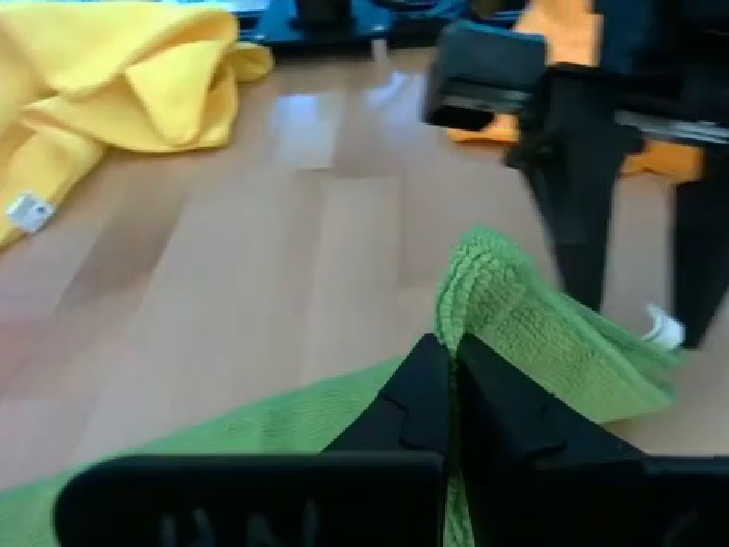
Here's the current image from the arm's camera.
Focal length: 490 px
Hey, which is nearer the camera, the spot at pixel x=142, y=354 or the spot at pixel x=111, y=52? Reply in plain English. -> The spot at pixel x=142, y=354 sits closer.
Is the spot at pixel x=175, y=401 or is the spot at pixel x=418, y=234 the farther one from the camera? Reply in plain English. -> The farther one is the spot at pixel x=418, y=234.
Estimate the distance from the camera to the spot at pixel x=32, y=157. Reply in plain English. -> The depth is 36.0 cm.
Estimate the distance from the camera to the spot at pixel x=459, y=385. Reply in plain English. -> Roughly 8.5 cm from the viewpoint.
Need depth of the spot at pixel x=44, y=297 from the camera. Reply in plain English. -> 28.7 cm.
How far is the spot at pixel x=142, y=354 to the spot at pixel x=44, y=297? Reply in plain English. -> Roughly 8.3 cm in a straight line.
